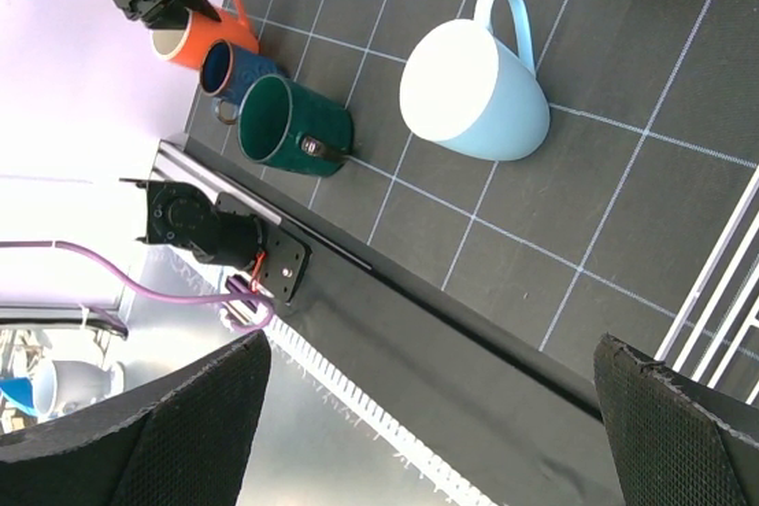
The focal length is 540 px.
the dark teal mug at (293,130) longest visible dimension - 123 mm.
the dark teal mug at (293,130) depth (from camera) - 501 mm.
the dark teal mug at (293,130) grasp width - 83 mm.
